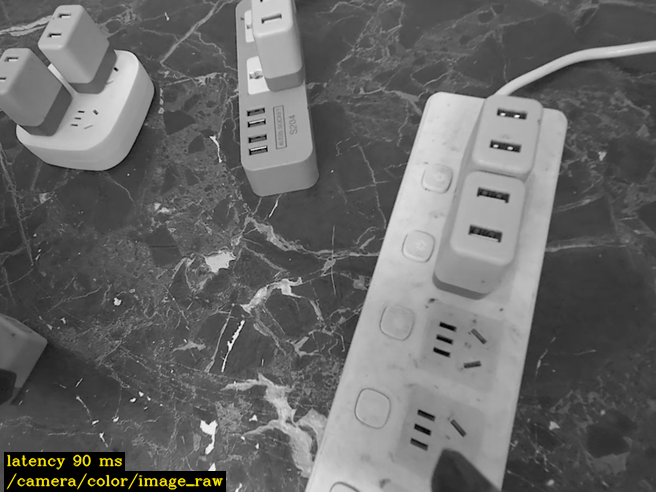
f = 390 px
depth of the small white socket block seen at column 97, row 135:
298 mm
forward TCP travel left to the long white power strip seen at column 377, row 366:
87 mm
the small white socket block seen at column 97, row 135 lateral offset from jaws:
left 133 mm
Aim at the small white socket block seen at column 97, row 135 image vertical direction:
up
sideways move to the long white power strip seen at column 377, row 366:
right 54 mm
